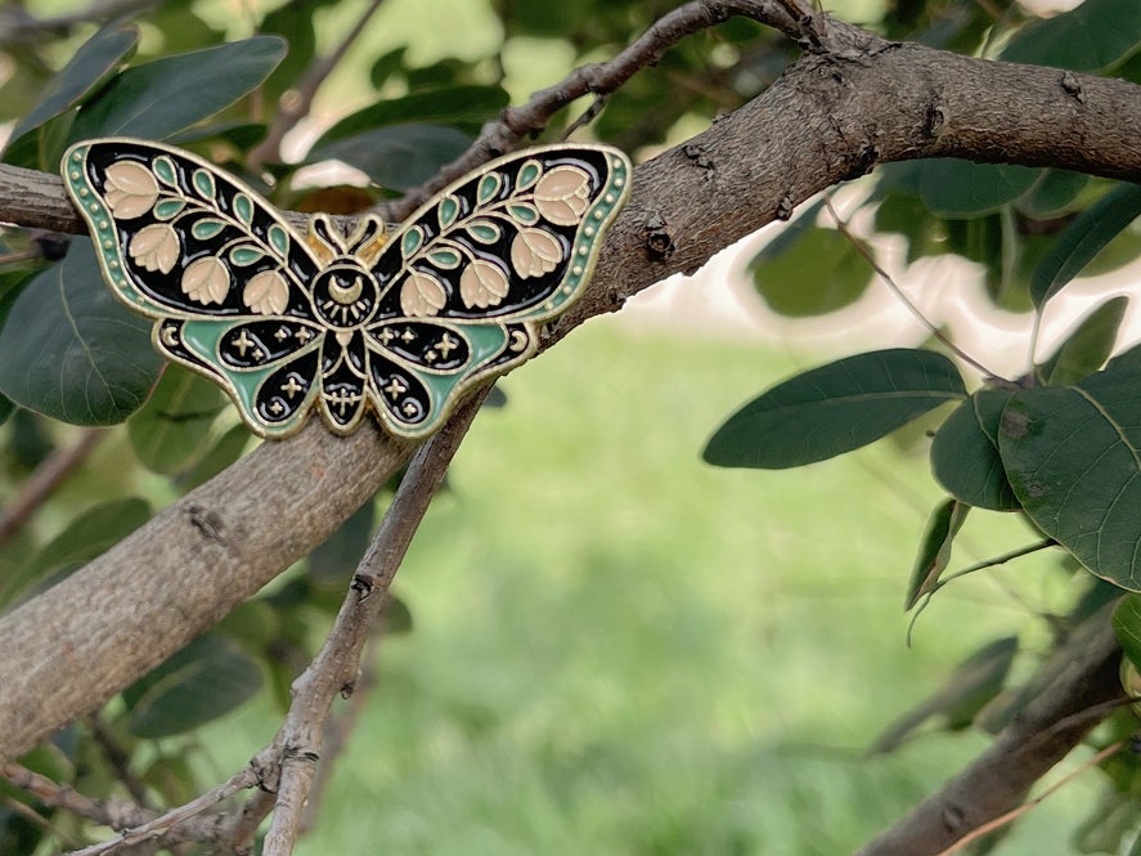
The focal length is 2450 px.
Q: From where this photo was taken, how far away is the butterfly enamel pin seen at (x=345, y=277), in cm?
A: 24.5 centimeters.
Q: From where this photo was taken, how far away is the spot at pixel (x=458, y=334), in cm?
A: 23.3 centimeters.
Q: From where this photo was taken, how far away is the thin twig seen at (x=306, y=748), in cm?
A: 20.3 centimeters.
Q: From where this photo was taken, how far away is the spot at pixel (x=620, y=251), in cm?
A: 22.7 centimeters.
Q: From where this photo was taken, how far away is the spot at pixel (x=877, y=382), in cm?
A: 25.7 centimeters.
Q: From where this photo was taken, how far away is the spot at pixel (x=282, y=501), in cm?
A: 20.8 centimeters.
